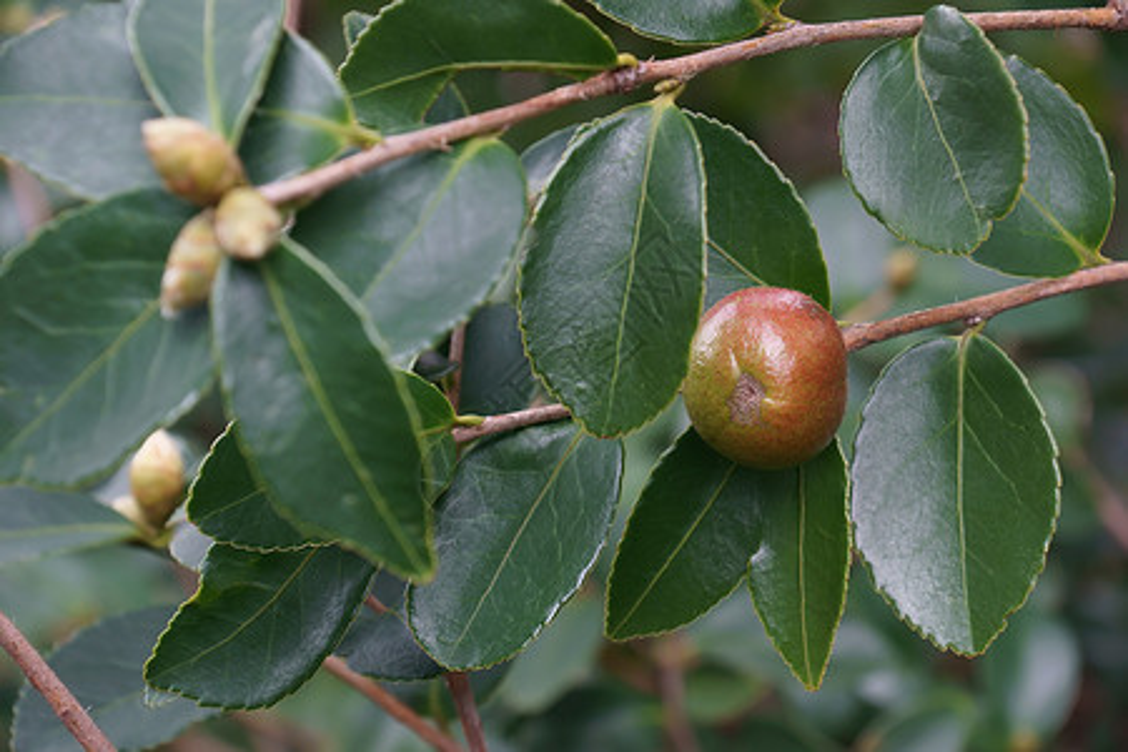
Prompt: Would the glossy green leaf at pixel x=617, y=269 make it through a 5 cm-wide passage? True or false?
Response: true

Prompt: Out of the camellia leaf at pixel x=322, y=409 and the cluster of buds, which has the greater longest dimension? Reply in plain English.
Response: Comparing the camellia leaf at pixel x=322, y=409 and the cluster of buds, the one that measures more along its longest axis is the camellia leaf.

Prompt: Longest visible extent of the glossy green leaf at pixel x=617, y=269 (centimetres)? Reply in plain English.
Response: A ruler laid along the glossy green leaf at pixel x=617, y=269 would read about 6 cm.

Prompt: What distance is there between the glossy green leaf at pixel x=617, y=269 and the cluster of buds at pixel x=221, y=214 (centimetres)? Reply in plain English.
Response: Measured in 3D, the distance from the glossy green leaf at pixel x=617, y=269 to the cluster of buds at pixel x=221, y=214 is 9 cm.

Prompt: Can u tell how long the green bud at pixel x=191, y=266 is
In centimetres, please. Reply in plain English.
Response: The physical length of the green bud at pixel x=191, y=266 comes to roughly 2 cm.

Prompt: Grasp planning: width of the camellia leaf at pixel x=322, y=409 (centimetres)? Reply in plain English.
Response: The real width of the camellia leaf at pixel x=322, y=409 is roughly 3 cm.

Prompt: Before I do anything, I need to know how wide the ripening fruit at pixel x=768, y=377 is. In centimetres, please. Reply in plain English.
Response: The span of the ripening fruit at pixel x=768, y=377 from edge to edge is 3 cm.

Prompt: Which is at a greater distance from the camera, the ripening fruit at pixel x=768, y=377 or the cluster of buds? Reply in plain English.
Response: Checking the ripening fruit at pixel x=768, y=377 against the cluster of buds, the farther from the camera turns out to be the ripening fruit.

